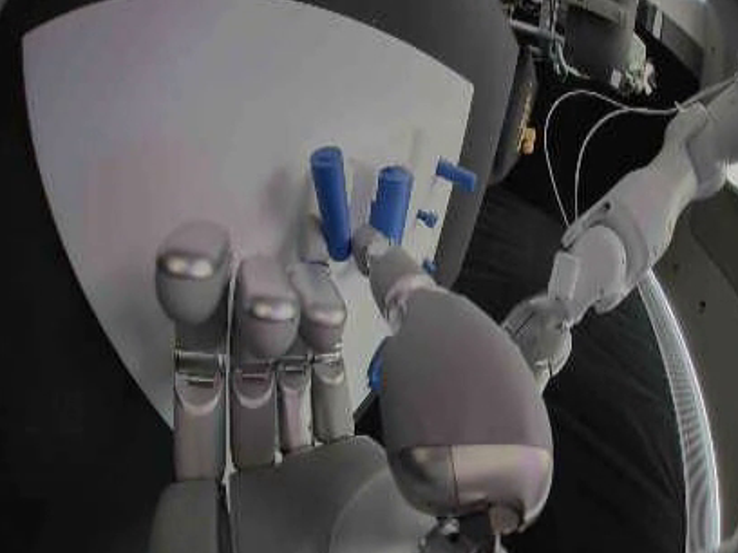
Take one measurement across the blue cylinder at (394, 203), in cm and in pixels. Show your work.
Physical size ≈ 2.2 cm
Opposite edges: (375, 201), (408, 206)
Size in pixels = √((408 − 375)² + (206 − 201)²) = 33 px
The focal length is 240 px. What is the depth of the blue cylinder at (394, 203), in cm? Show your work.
Depth = focal length × physical size / size in pixels = 240 × 2.2 / 33 = 16.0 cm
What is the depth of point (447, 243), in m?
0.453
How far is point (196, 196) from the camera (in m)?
0.081
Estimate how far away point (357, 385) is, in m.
0.329
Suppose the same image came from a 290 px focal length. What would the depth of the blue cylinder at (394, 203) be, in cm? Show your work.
Depth = focal length × physical size / size in pixels = 290 × 2.2 / 33 = 19.3 cm
